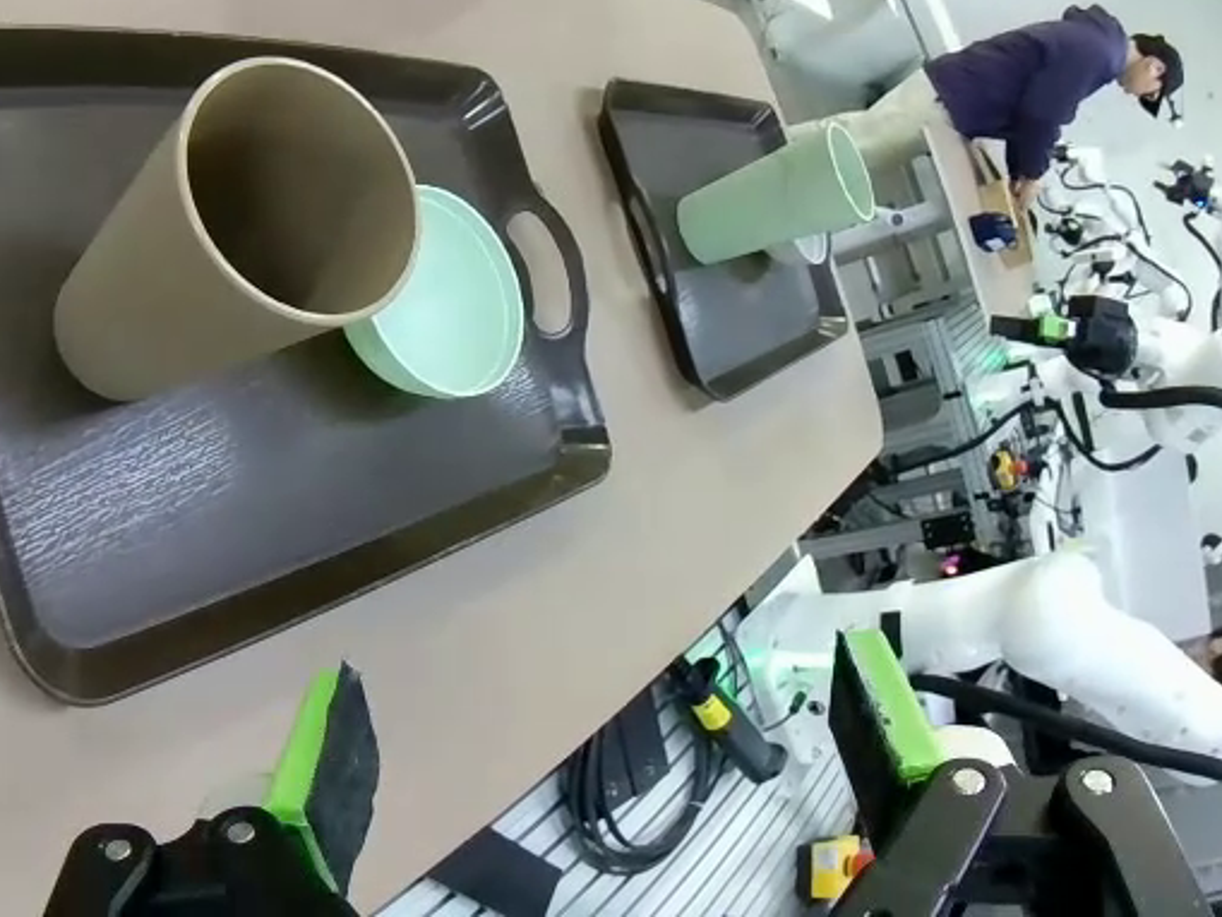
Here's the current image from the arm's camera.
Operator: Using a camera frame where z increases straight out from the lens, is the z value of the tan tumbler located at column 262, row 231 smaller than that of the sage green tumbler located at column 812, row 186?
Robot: yes
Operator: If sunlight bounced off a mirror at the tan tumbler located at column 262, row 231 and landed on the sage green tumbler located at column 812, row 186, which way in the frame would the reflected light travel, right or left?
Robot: right
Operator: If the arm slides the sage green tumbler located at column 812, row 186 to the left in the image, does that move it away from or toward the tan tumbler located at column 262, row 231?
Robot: toward
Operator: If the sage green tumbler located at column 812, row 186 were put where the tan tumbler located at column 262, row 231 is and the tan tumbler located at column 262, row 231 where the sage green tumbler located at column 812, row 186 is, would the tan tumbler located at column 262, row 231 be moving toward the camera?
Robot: no
